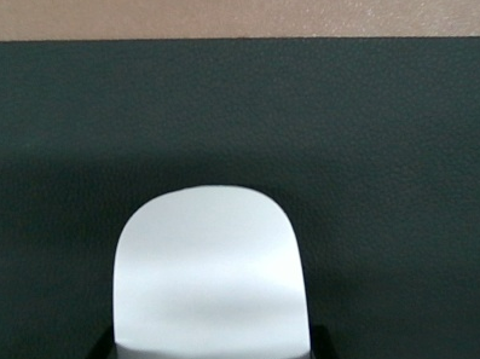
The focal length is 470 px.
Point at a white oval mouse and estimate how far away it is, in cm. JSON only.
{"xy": [210, 316], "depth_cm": 14.2}
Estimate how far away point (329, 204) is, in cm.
15.8
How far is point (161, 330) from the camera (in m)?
0.14
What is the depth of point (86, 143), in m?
0.15
